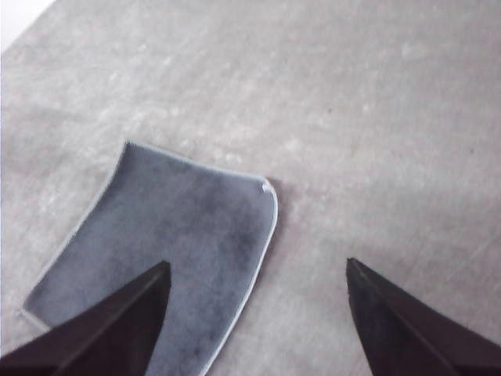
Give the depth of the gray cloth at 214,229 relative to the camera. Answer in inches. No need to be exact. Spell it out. Fourteen inches
